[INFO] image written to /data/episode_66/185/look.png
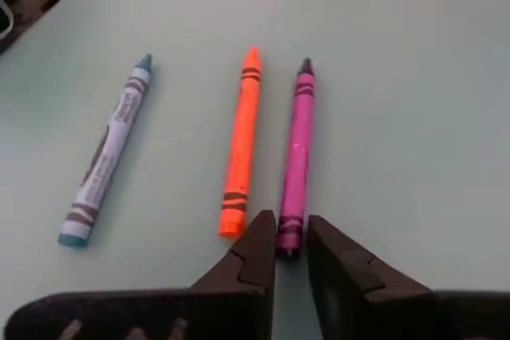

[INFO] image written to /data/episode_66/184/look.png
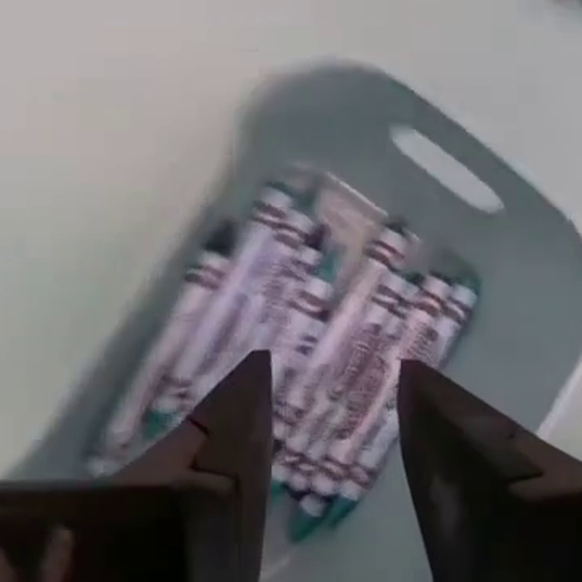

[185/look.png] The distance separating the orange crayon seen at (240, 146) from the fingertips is 4 centimeters.
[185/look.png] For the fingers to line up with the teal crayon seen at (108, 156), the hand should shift 7 centimeters to the left.
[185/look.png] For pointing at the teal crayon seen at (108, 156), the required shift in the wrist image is up.
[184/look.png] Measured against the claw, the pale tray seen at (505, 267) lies right.
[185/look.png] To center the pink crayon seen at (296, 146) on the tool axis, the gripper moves 0 centimeters to the right and 3 centimeters up.
